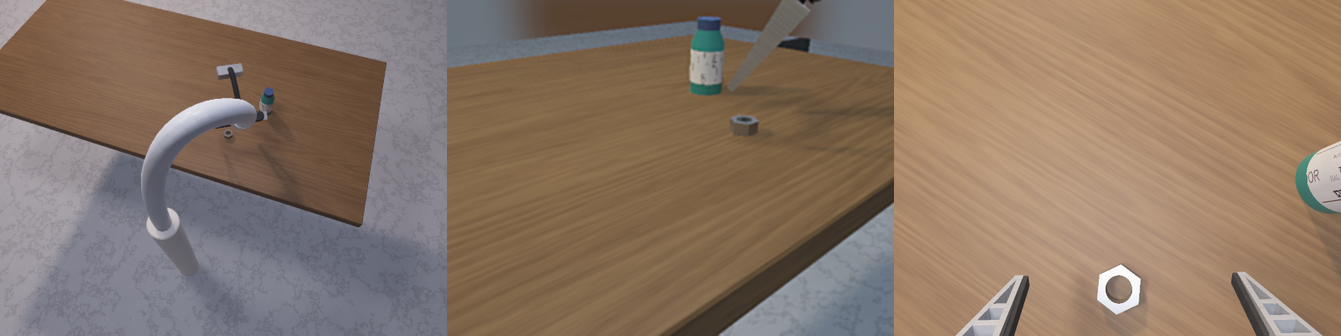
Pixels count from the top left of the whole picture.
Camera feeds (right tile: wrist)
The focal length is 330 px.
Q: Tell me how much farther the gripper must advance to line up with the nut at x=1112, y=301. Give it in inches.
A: 1.0 inches in the pointing direction.
